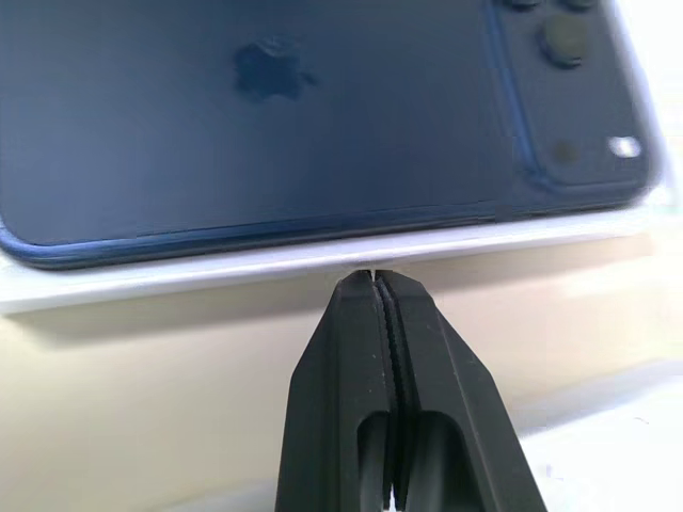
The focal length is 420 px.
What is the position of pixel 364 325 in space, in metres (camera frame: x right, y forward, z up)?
(0.005, 0.071, -0.012)

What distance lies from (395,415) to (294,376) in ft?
0.058

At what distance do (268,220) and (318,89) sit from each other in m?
0.035

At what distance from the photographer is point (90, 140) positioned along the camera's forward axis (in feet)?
0.301

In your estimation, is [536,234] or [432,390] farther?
[536,234]

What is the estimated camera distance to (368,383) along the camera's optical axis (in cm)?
6.2

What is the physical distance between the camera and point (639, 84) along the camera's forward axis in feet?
0.419

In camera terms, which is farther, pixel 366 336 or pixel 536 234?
pixel 536 234

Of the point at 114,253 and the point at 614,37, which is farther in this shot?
the point at 614,37

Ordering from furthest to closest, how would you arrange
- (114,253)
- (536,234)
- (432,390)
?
1. (536,234)
2. (114,253)
3. (432,390)

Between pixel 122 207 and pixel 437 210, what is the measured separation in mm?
73

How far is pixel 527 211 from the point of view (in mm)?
115

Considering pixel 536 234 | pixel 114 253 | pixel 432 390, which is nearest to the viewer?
pixel 432 390

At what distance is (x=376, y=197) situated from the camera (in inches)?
3.98

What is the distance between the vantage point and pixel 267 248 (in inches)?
3.76

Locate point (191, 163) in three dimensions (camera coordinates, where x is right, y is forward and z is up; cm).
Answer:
(-3.2, 9.3, 2.0)

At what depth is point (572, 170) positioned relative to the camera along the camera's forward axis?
0.122m

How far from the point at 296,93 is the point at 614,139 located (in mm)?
97

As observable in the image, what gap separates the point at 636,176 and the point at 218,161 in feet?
0.391

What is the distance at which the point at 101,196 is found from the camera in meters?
0.091

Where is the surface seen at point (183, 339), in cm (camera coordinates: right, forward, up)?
(-4.2, 11.6, -2.3)

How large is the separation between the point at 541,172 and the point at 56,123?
0.122 meters

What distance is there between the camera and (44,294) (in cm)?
8.8
